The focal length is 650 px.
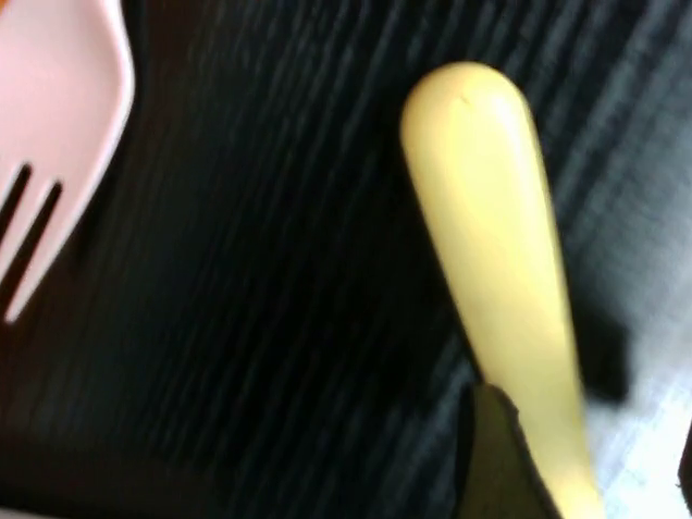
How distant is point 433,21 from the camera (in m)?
0.115

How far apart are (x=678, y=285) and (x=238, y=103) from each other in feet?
0.285

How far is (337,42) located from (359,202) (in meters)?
0.028

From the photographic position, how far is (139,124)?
119 mm

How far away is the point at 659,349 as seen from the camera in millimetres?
125

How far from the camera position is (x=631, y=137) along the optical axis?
0.386 feet

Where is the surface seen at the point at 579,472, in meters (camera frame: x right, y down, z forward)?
(0.044, 0.040, 0.124)

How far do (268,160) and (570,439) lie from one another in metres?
0.076

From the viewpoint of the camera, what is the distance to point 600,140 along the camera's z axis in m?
0.118

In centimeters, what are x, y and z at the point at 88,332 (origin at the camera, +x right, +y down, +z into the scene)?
(-5.0, 1.4, 12.7)

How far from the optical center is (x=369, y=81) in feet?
0.385

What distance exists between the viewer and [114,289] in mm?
125

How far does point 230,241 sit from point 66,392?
0.045 metres

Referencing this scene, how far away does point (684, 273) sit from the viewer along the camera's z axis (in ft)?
0.401

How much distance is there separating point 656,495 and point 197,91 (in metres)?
0.117

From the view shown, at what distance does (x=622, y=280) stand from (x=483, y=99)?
43 millimetres

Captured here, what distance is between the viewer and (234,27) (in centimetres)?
11.6

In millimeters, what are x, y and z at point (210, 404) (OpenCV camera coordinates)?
(-27, 29, 130)
